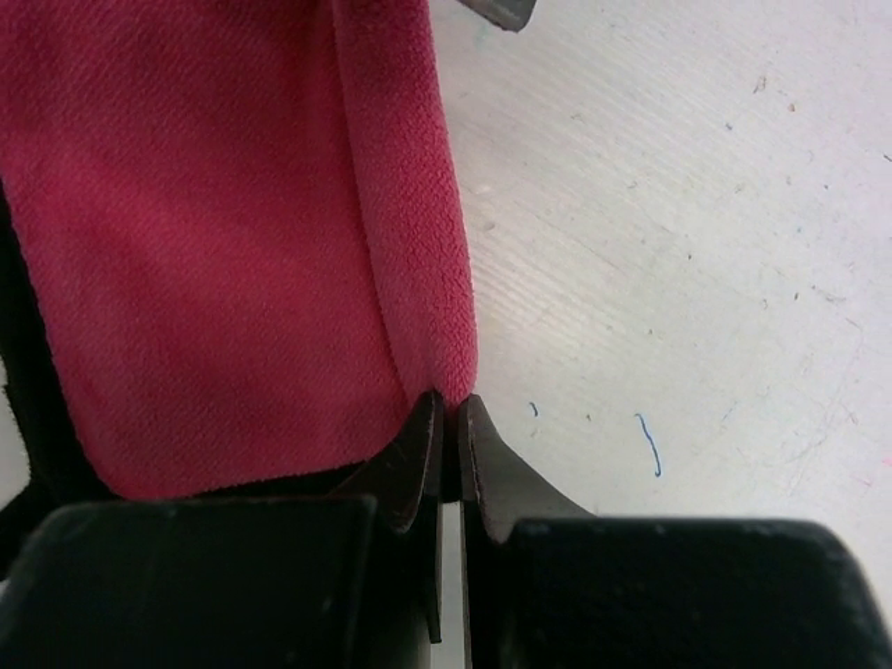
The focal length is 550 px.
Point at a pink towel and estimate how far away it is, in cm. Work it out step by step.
Position in the image: (227, 167)
Opposite edges: (26, 259), (456, 187)
Apparent size = sqrt((456 - 26)**2 + (259 - 187)**2) = 436 px
Actual size ~ 11.3 cm
Distance from the camera = focal length * actual size / apparent size = 550 * 11.3 / 436 = 14.3 cm
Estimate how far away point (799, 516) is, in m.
0.203
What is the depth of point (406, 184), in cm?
14.3
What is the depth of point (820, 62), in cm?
19.9
